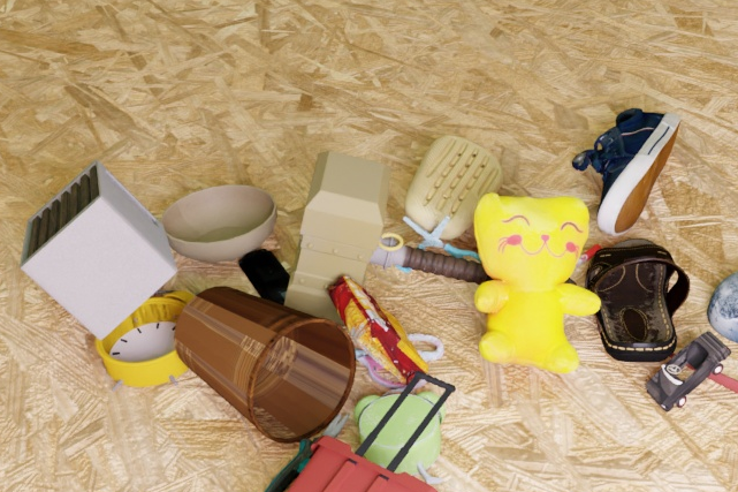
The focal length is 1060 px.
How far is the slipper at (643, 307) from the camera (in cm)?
119.4
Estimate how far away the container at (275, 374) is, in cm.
111.2
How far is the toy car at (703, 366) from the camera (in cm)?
109.0
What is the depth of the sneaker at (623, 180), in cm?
142.4
